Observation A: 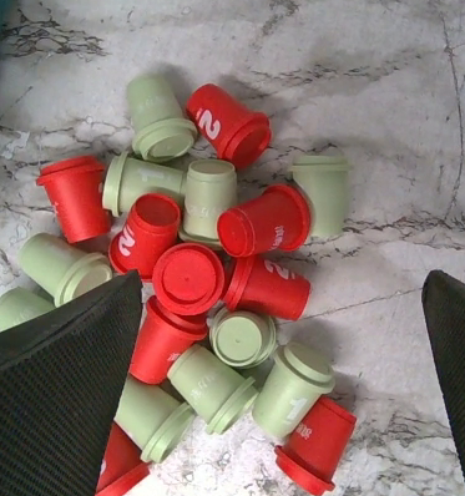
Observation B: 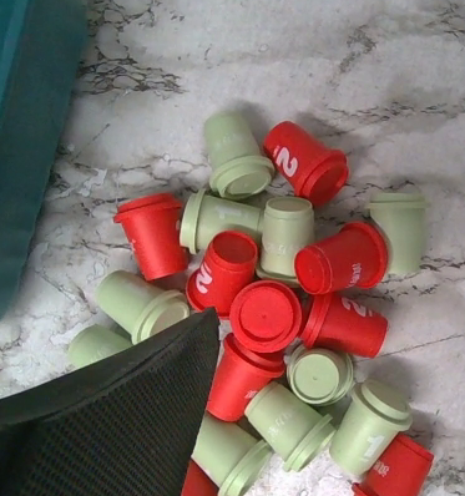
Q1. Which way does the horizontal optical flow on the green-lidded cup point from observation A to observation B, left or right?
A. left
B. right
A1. B

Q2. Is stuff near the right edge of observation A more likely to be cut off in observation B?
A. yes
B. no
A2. A

